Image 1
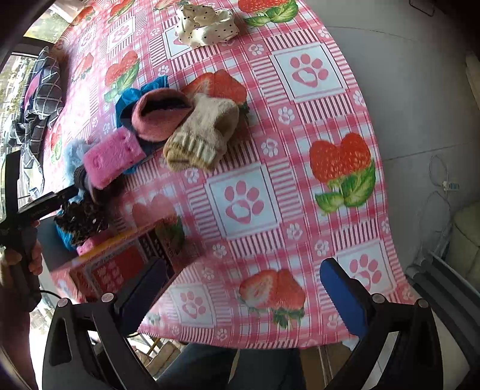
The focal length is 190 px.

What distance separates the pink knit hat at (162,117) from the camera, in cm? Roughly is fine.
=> The camera is 15cm from the pink knit hat at (162,117).
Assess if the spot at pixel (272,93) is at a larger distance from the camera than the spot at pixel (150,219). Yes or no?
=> No.
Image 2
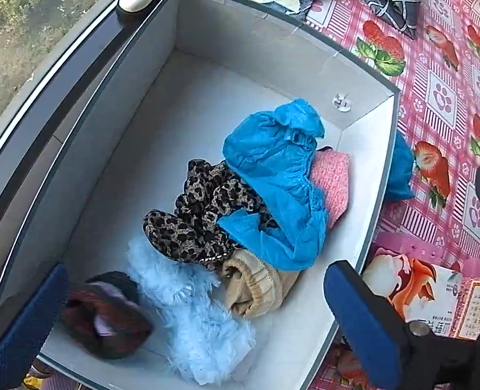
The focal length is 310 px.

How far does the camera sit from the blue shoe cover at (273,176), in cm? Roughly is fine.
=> Roughly 24cm from the viewpoint.
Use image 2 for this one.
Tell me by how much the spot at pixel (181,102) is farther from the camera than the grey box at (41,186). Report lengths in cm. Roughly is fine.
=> 13cm more distance.
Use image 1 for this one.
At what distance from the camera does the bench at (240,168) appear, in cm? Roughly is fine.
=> Approximately 20cm.
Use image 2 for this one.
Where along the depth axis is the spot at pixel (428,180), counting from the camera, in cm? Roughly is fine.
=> Its depth is about 34cm.
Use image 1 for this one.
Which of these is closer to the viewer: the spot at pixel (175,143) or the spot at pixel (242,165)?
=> The spot at pixel (175,143), I think.
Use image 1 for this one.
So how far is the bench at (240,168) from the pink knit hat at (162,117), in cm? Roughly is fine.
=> They're about 10cm apart.
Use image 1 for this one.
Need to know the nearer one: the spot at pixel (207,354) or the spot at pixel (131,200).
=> The spot at pixel (131,200).
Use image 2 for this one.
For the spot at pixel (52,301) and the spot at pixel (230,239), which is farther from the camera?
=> The spot at pixel (230,239) is the farther one.
